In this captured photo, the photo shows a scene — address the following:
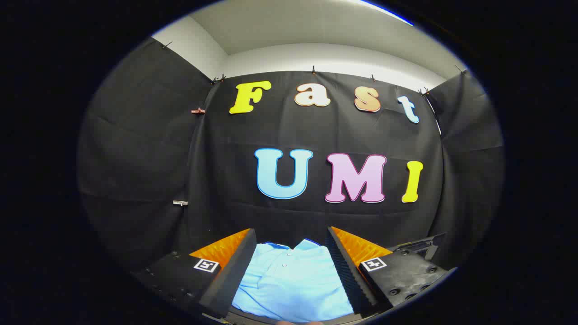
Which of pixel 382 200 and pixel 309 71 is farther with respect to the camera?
pixel 309 71

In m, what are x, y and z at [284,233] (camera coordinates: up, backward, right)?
(-0.415, -0.757, -0.047)

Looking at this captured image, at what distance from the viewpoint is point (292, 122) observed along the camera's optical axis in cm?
84.4

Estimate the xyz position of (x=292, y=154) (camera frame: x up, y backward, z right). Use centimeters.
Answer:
(8.9, -81.5, 0.1)

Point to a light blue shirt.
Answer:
[289,280]

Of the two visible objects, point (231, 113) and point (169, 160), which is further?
point (231, 113)

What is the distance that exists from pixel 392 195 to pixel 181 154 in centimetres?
131.6

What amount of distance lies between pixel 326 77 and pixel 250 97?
58.2 centimetres

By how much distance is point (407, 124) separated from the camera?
76.7 centimetres

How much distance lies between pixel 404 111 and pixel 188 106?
1.546m

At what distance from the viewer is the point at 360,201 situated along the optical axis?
0.748 metres

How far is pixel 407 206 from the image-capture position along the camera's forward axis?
0.698 meters

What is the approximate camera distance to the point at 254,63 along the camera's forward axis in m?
0.962

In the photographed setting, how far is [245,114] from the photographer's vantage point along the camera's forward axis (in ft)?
2.858

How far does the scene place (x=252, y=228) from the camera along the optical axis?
0.768 m

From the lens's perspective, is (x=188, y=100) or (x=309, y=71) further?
(x=309, y=71)

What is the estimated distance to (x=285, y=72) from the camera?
0.908 metres

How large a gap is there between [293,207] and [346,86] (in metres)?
0.988
